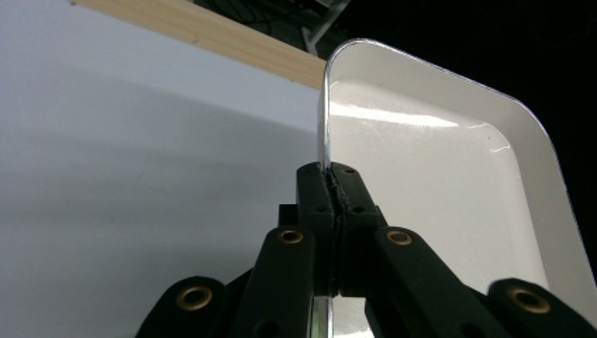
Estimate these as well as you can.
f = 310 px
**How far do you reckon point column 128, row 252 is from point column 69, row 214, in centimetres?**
3.6 cm.

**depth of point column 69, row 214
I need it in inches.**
6.3 in.

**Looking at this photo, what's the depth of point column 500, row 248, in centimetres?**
14.7 cm.

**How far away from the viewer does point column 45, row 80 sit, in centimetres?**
18.7 cm.

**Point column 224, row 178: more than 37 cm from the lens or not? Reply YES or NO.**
NO.

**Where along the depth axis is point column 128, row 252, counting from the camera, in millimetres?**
167 mm.

